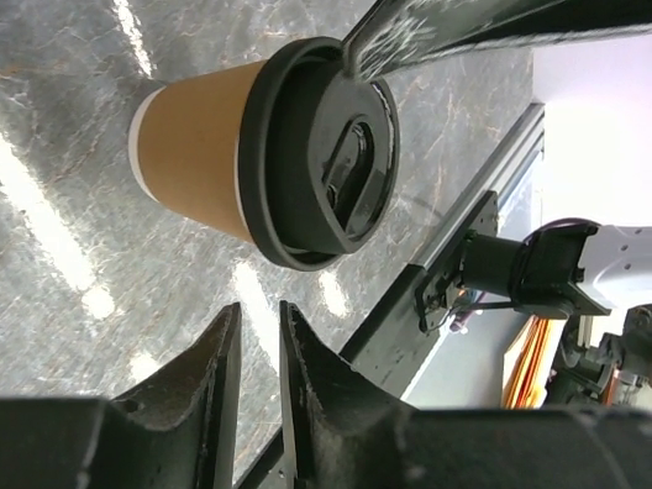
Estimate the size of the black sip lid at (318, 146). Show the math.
Physical size ≈ 8.2 cm
Endpoints: (318, 37), (318, 268)
Apparent size = 268 − 37 = 231 px
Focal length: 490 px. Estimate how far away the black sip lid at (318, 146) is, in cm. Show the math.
Distance = focal length × physical size / apparent size = 490 × 8.2 / 231 = 17.4 cm
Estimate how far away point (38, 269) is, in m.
0.209
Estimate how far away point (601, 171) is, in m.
0.704
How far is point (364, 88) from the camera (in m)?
0.173
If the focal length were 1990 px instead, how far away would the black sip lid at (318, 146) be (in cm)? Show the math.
Distance = focal length × physical size / apparent size = 1990 × 8.2 / 231 = 70.6 cm
